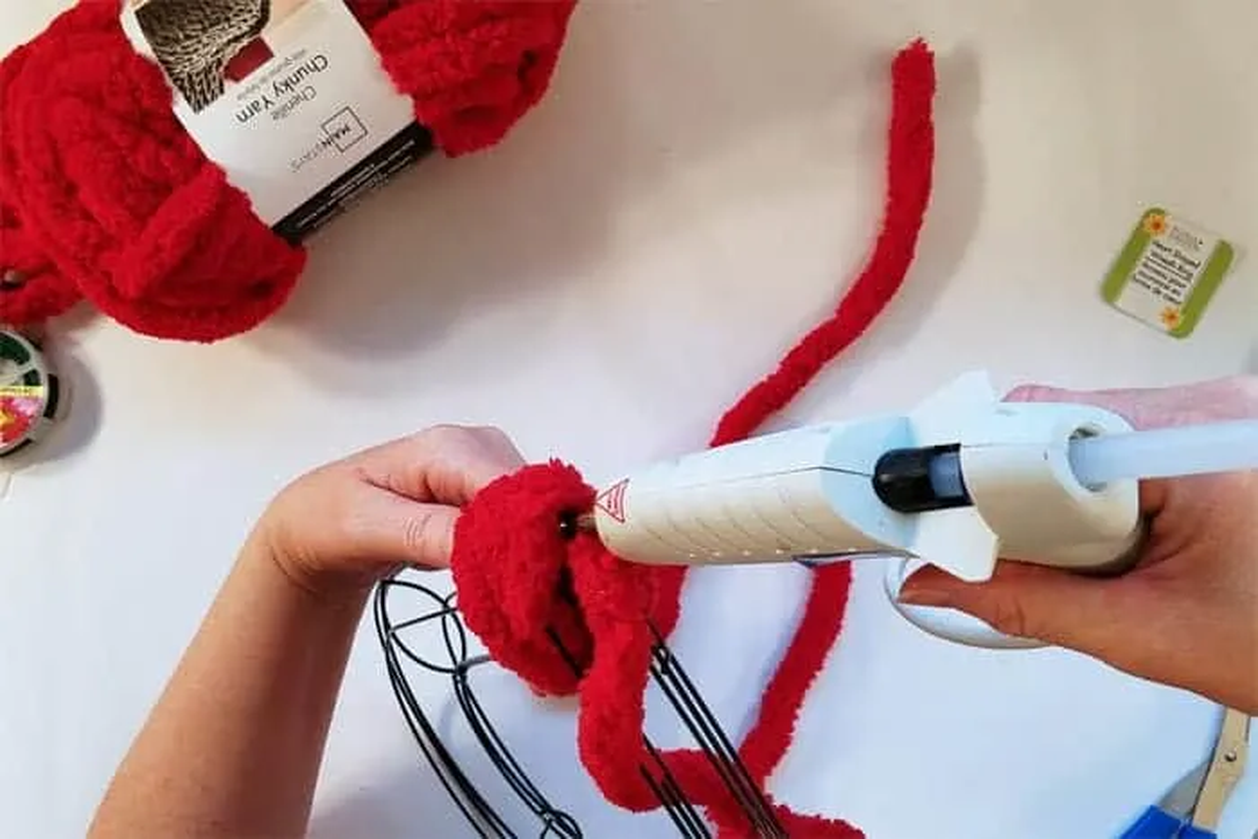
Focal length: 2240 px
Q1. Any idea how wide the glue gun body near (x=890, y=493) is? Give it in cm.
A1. 3.8 centimeters

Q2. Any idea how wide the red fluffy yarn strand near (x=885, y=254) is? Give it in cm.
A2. 1.7 centimeters

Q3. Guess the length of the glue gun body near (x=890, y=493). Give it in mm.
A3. 154 millimeters

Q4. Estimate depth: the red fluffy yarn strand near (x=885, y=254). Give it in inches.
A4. 39.4 inches

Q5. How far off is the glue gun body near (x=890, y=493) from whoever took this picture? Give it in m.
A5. 0.636 meters

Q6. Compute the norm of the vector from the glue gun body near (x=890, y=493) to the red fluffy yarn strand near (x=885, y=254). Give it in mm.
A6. 379 millimeters

